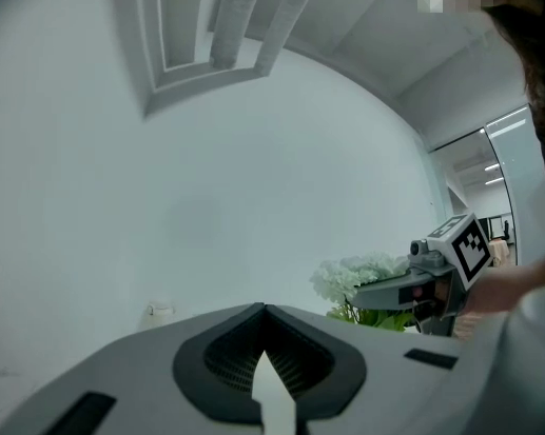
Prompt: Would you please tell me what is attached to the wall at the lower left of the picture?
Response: It is a small, pale fixture that looks like a wall socket or switch.

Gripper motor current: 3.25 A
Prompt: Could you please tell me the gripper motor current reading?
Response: 3.25 A

Prompt: depth of point (314,305)
Response: 52.6 cm

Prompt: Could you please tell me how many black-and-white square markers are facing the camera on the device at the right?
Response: There is one large marker plainly facing the camera, with part of another on the top side.

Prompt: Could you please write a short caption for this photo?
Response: Gripper view of a white room

Prompt: What's the z-distance of the flowers at (353,278) from the camera?
Response: 16.9 cm

